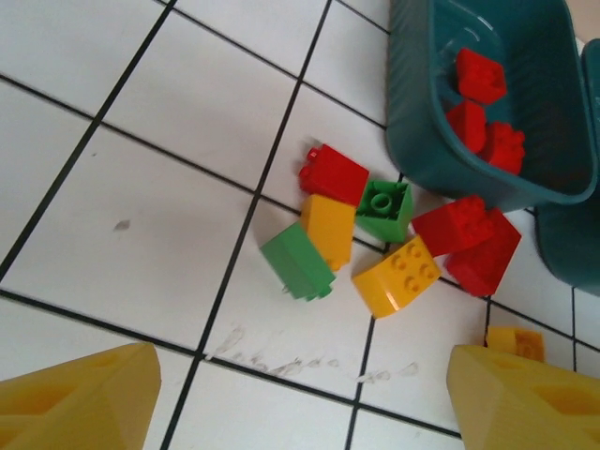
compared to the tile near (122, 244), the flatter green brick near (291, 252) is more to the right in this shot.
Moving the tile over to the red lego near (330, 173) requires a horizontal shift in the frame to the right.
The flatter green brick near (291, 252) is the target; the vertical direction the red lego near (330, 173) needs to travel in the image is down.
